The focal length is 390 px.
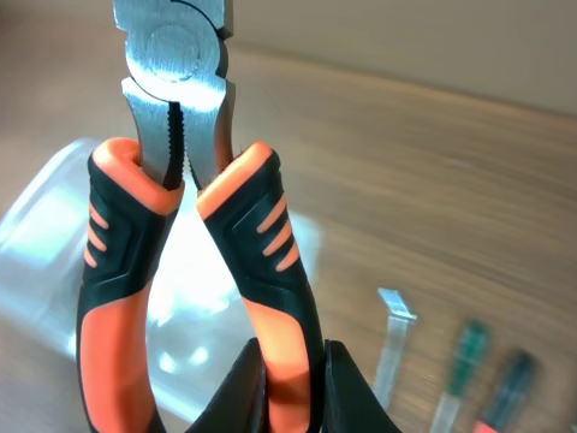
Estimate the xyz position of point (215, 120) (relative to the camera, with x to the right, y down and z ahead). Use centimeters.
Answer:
(-1.4, -1.8, 7.4)

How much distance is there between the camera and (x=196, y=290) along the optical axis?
0.445 meters

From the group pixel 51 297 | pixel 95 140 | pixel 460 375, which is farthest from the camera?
pixel 95 140

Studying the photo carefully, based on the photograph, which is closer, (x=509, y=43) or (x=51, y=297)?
(x=509, y=43)

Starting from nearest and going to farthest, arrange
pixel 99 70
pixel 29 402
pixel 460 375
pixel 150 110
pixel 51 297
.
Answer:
pixel 150 110
pixel 460 375
pixel 29 402
pixel 51 297
pixel 99 70

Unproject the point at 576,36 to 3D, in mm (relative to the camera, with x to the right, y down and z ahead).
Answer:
(295, -184, 389)

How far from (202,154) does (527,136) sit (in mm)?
501

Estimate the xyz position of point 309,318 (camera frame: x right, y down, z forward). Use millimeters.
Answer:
(4, 20, 79)

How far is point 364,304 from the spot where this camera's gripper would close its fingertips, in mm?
327

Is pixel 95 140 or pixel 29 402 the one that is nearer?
pixel 29 402

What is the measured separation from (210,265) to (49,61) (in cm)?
50.8

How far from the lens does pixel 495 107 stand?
0.488 metres

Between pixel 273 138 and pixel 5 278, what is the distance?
38.5cm

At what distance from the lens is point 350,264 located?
0.430 metres

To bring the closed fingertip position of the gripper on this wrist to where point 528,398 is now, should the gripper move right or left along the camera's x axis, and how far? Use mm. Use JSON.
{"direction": "right", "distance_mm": 216}

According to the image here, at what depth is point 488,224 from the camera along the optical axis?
1.390 feet

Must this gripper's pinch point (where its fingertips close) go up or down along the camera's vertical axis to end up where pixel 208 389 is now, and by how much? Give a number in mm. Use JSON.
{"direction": "down", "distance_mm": 140}

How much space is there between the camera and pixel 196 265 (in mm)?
459

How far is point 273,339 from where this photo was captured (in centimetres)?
7.8

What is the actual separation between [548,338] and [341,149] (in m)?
0.301

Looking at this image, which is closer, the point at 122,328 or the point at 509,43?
the point at 122,328

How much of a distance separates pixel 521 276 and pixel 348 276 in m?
0.177

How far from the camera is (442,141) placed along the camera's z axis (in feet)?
1.574

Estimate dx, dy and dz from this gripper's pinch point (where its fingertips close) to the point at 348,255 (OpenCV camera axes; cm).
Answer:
(6.5, 0.9, 34.0)

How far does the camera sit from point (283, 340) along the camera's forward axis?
0.078 metres

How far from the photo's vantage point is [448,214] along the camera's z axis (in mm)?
436

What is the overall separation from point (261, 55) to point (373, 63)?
0.573ft
